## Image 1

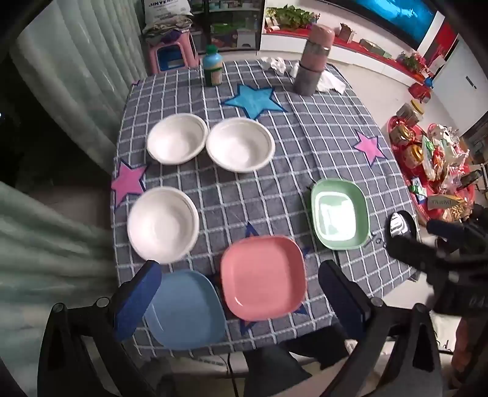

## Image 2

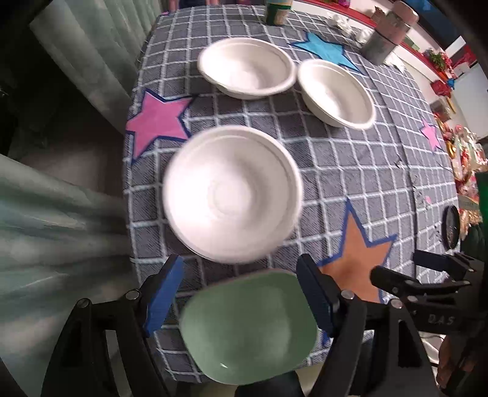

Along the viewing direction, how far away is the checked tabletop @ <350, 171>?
20.4 cm.

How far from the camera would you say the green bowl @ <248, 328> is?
17.5 cm.

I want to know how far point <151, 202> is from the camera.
18.7 cm.

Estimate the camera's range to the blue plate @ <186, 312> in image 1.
28.2 cm.

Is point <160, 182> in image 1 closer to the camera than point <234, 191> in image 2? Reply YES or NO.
NO.

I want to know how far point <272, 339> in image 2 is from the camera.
17.4 cm.

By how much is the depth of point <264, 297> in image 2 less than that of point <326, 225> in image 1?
14.9 cm.

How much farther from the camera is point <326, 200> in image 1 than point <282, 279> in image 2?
16.2 cm.

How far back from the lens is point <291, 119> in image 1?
41.5 cm.

